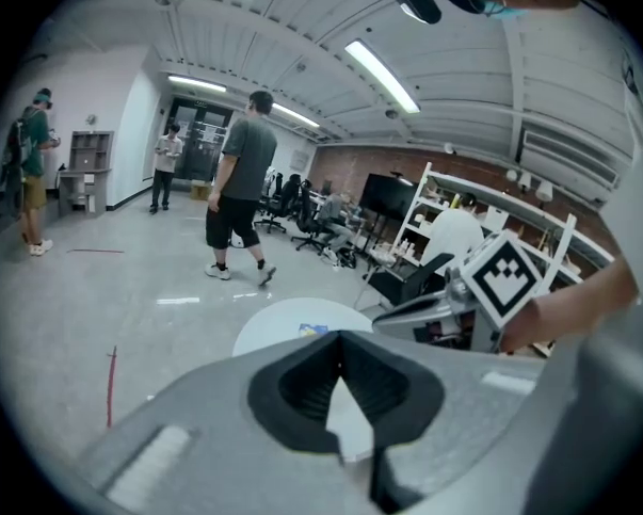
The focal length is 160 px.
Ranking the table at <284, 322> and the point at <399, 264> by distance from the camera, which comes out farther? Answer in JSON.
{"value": "point at <399, 264>"}
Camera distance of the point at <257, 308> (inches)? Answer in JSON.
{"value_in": 52.2}
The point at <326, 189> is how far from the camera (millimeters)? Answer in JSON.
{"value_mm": 4202}
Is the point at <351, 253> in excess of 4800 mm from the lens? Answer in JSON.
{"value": false}
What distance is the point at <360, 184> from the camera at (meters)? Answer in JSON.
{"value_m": 3.619}
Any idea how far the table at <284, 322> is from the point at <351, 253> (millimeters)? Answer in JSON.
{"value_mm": 2610}
